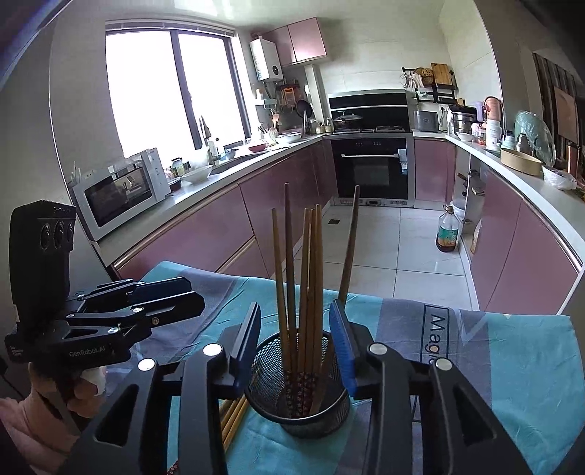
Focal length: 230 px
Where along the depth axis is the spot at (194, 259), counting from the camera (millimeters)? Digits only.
799
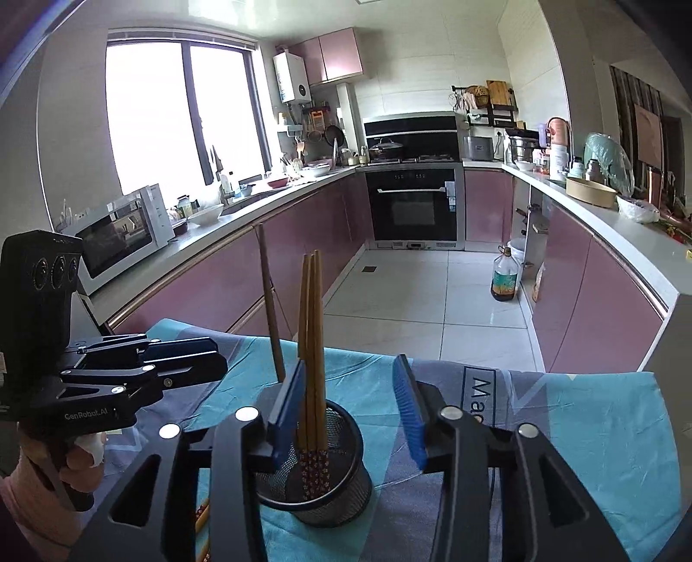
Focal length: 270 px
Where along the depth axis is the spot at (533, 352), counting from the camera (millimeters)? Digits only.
1016
